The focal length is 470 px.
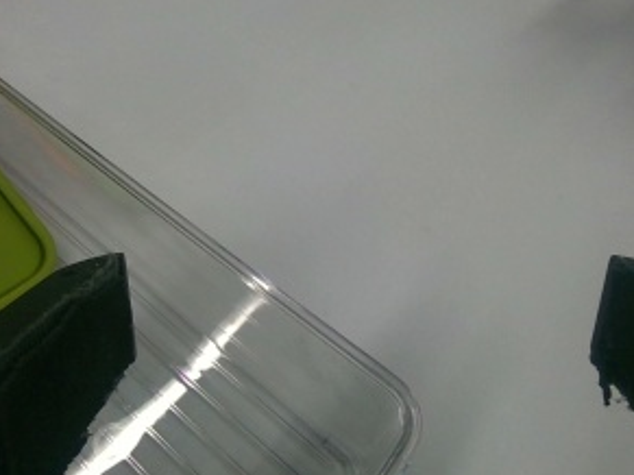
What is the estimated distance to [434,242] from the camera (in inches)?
8.34

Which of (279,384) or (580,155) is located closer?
(279,384)

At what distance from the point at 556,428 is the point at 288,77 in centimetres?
21.7

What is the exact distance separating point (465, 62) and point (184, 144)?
17.7cm

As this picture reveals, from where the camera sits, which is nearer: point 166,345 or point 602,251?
point 166,345

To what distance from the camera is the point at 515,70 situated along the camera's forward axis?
28.8 cm

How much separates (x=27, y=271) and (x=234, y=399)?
0.10m

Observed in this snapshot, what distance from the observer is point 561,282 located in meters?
0.20

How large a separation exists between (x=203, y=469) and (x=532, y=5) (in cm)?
35.5

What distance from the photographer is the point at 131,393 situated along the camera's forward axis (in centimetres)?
16.6

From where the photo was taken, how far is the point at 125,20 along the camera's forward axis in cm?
29.6

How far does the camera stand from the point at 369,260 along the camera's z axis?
20.4 cm

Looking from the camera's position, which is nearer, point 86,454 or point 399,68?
point 86,454

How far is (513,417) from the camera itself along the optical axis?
170 millimetres

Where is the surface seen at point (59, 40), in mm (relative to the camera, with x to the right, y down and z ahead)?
(-153, -117, 280)

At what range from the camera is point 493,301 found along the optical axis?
196 mm

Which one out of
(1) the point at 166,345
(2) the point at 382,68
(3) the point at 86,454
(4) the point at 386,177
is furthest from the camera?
(2) the point at 382,68

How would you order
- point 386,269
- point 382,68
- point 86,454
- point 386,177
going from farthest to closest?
1. point 382,68
2. point 386,177
3. point 386,269
4. point 86,454

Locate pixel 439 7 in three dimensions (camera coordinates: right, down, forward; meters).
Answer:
(0.084, -0.158, 0.323)

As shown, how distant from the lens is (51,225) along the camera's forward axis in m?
0.20

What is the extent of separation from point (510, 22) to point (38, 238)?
1.021 ft

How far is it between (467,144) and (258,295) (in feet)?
0.45

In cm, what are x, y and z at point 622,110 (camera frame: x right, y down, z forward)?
(17.8, -7.4, 27.3)
